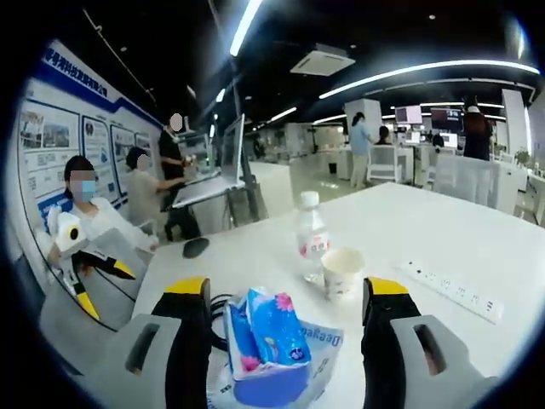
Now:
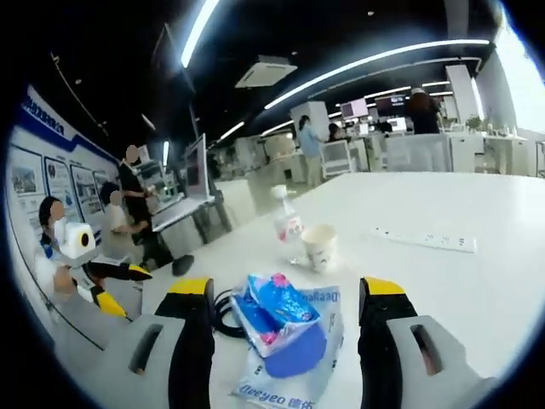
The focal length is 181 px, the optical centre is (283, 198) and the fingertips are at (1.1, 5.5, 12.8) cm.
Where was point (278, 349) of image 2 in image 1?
[253, 378]
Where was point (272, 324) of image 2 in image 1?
[256, 350]
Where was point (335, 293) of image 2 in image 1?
[338, 337]
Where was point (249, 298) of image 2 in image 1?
[243, 313]
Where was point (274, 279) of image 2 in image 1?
[279, 298]
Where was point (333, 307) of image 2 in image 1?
[330, 351]
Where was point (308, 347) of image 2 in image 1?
[285, 385]
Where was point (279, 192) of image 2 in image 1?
[310, 201]
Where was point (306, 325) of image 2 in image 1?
[291, 366]
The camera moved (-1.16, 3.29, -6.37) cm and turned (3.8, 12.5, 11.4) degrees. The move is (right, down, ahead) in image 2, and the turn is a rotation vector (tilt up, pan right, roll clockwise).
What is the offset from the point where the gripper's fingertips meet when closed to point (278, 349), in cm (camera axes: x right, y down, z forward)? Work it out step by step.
In image 1: (253, 378)
Lens distortion: too large to triangulate
Estimated depth ~ 17.6 cm
Right of the camera ~ -0.6 cm
Down from the camera ~ 19.9 cm
Offset = (right, down, depth) - fingertips = (-0.6, 19.9, 17.6) - (1.1, 5.5, 12.8) = (-1.7, 14.4, 4.8) cm
Would the fingertips close on that exact spot? no
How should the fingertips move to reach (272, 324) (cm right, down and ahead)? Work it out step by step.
In image 1: (256, 350)
Lens distortion: too large to triangulate
Estimated depth ~ 21.6 cm
Right of the camera ~ -1.7 cm
Down from the camera ~ 18.3 cm
Offset = (right, down, depth) - fingertips = (-1.7, 18.3, 21.6) - (1.1, 5.5, 12.8) = (-2.8, 12.8, 8.8) cm
Would the fingertips close on that exact spot? no
